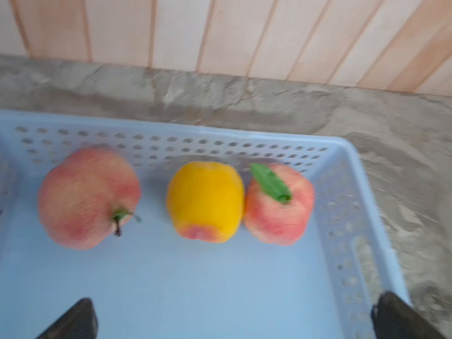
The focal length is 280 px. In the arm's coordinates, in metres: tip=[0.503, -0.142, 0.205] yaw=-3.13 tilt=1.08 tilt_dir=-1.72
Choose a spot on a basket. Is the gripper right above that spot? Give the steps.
Basket: pixel (242, 314)
Where the gripper would land: (174, 332)
Offset right in the picture: about 0.061 m
Offset up in the picture: about 0.013 m
Picture right, in the arm's axes = (cos(yaw), sin(yaw)) = (cos(-3.13), sin(-3.13)) = (-1.000, -0.012)
Picture up, in the arm's axes = (-sin(yaw), cos(yaw)) = (0.012, -1.000)
Move = offset right * picture right + offset up * picture up = 0.061 * (-1.000, -0.012) + 0.013 * (0.012, -1.000) = (-0.061, -0.014) m
New position = tip + move = (0.503, -0.142) + (-0.061, -0.014) = (0.442, -0.156) m
Distance to move = sqrt((-0.061)^2 + (-0.014)^2) = 0.063 m
Lined up (within 0.02 m)? 0.063 >= 0.02, so no
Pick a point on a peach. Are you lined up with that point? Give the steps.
Peach: pixel (90, 191)
Where the gripper would land: (174, 332)
Offset right in the picture: about -0.080 m
Offset up in the picture: about 0.082 m
Picture right, in the arm's axes = (cos(yaw), sin(yaw)) = (cos(-3.13), sin(-3.13)) = (-1.000, -0.012)
Picture up, in the arm's axes = (-sin(yaw), cos(yaw)) = (0.012, -1.000)
Move = offset right * picture right + offset up * picture up = -0.080 * (-1.000, -0.012) + 0.082 * (0.012, -1.000) = (0.081, -0.081) m
New position = tip + move = (0.503, -0.142) + (0.081, -0.081) = (0.584, -0.223) m
Distance to move = sqrt(0.081^2 + (-0.081)^2) = 0.115 m
Lined up (within 0.02 m)? 0.115 >= 0.02, so no
